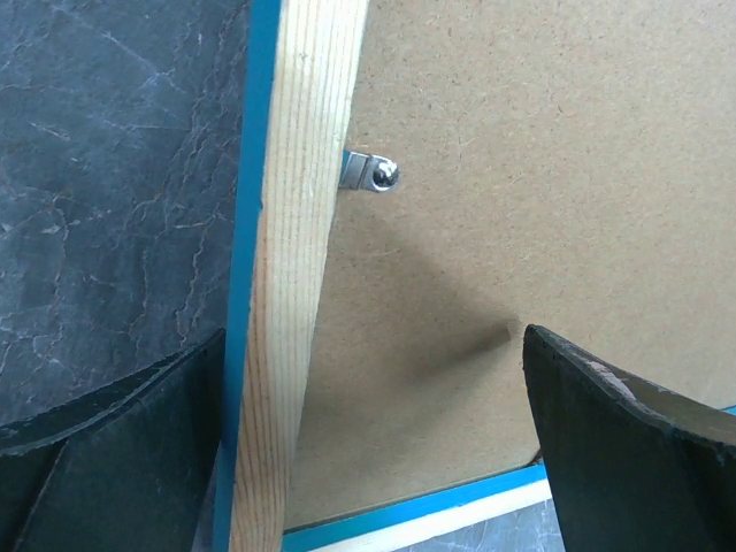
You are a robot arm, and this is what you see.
Input: As seen in the photo, which lies farther from the camera: the spot at pixel (x=582, y=140) or the spot at pixel (x=27, y=291)?
Output: The spot at pixel (x=27, y=291)
Input: Is the spot at pixel (x=27, y=39) nearer than 30 centimetres to the camera or not? Answer yes or no.
Output: Yes
Input: Give the 3D distance separating the spot at pixel (x=432, y=168) and the spot at pixel (x=472, y=321). A rough figure will do. Write numbers in words.
Output: Five centimetres
